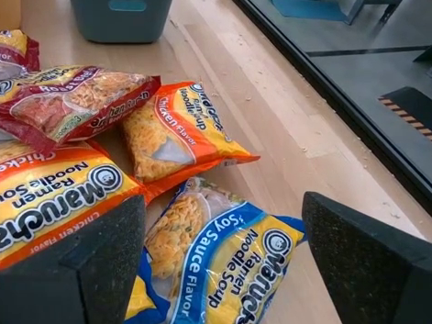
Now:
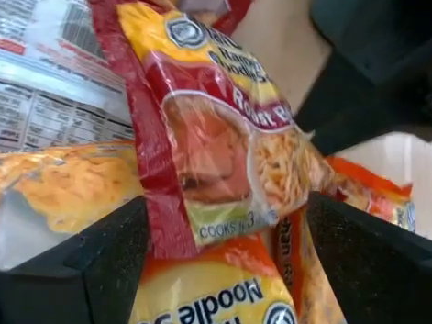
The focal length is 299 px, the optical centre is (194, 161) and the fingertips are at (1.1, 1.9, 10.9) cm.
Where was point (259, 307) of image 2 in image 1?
[84, 171]
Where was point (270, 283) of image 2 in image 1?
[94, 160]
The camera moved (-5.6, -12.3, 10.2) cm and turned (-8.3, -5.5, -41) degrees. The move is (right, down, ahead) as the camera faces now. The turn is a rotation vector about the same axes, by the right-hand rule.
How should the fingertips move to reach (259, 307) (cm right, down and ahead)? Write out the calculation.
Match in image 1: (84, 171)
Lens distortion: small
Without the rotation = (84, 171) rotated by (8.3, 5.5, 41) degrees = (146, 67)
Shift in y = 67 - 307 = -240 px
Pixels from centre = 67 - 161 = -94 px
Depth = (focal length * move down - pixels from centre * move ahead) / shift = (299 * (-12.3) - (-94) * 10.2) / (-240) = (-3677.7 - (-958.8)) / (-240) = -2718.9 / (-240) = 11.3 cm
Right of the camera = (x - centre x) * depth / focal length = (259 - 194) * 11.3 / 299 = 2.5 cm
Down from the camera = (y - centre y) * depth / focal length = (307 - 161) * 11.3 / 299 = 5.5 cm
Offset = (right, down, depth) - fingertips = (2.5, 5.5, 11.3) - (1.1, 1.9, 10.9) = (1.4, 3.6, 0.4) cm
Between the fingers? no
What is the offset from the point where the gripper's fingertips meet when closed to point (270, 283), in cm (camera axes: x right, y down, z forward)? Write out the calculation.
Match in image 1: (94, 160)
Lens distortion: small
Without the rotation = (94, 160) rotated by (8.3, 5.5, 41) degrees = (160, 64)
Shift in y = 64 - 283 = -219 px
Pixels from centre = 64 - 161 = -97 px
Depth = (focal length * move down - pixels from centre * move ahead) / shift = (299 * (-12.3) - (-97) * 10.2) / (-219) = (-3677.7 - (-989.4)) / (-219) = -2688.3 / (-219) = 12.3 cm
Right of the camera = (x - centre x) * depth / focal length = (270 - 194) * 12.3 / 299 = 3.1 cm
Down from the camera = (y - centre y) * depth / focal length = (283 - 161) * 12.3 / 299 = 5.0 cm
Offset = (right, down, depth) - fingertips = (3.1, 5.0, 12.3) - (1.1, 1.9, 10.9) = (2.0, 3.1, 1.4) cm
Between the fingers? no
